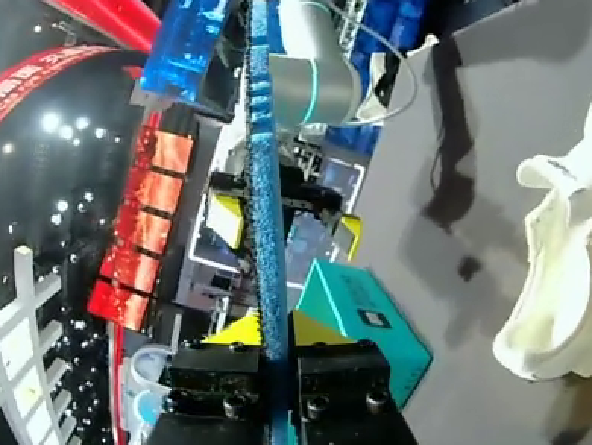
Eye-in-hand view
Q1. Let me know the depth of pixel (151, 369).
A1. Pixel (151, 369) sits 5.68 m from the camera.

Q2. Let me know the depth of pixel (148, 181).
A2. Pixel (148, 181) sits 5.98 m from the camera.

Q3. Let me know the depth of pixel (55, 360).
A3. Pixel (55, 360) sits 5.23 m from the camera.

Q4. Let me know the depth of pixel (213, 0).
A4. Pixel (213, 0) sits 2.11 m from the camera.

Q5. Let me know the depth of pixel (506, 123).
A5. Pixel (506, 123) sits 0.39 m from the camera.

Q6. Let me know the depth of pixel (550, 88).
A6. Pixel (550, 88) sits 0.30 m from the camera.

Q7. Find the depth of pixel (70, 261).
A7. Along the camera's viewing axis, pixel (70, 261) is 5.48 m out.

